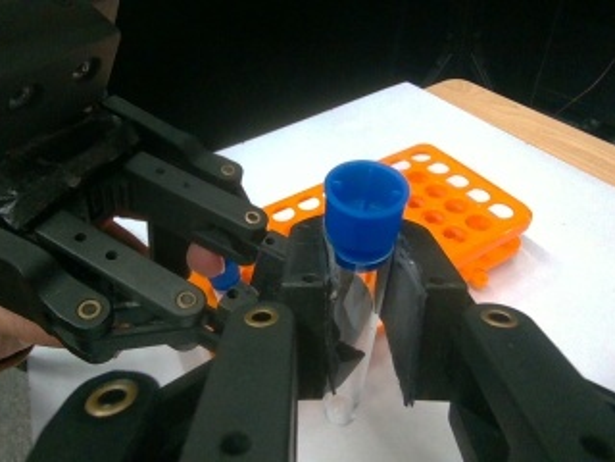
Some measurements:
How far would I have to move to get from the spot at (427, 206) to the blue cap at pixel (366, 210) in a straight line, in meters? ~0.257 m
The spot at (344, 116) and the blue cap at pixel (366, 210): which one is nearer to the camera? the blue cap at pixel (366, 210)
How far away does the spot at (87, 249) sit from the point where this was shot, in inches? ~4.5 in
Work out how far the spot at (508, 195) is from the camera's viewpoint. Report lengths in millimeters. ~311 mm
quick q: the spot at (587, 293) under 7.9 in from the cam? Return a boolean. false
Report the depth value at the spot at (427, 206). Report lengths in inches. ~12.3 in
